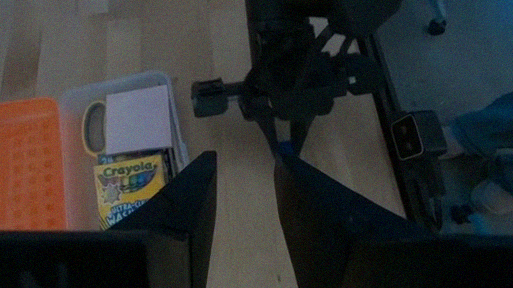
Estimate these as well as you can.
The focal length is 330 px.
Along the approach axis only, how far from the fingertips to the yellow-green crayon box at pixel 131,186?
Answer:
7.8 inches from the fingertips.
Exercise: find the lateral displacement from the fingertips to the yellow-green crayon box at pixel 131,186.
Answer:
That's 3.8 inches to the left.
